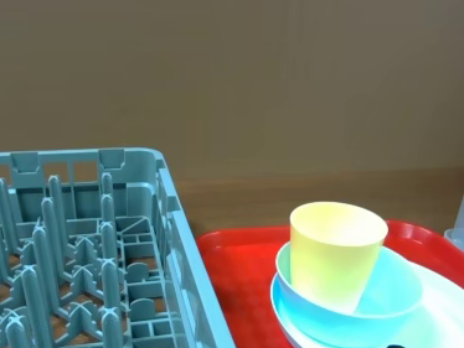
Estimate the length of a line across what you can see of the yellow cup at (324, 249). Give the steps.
Physical size ≈ 6.8 cm
Endpoints: (290, 236), (372, 268)
Apparent size = √((372 - 290)² + (268 - 236)²) = 88 px
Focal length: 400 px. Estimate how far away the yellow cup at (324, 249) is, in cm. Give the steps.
Depth = focal length × physical size / apparent size = 400 × 6.8 / 88 = 30.9 cm
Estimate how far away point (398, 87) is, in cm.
61.4
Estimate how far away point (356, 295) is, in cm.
33.4
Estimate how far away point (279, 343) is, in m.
0.332
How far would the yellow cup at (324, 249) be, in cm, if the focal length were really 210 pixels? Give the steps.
Depth = focal length × physical size / apparent size = 210 × 6.8 / 88 = 16.2 cm
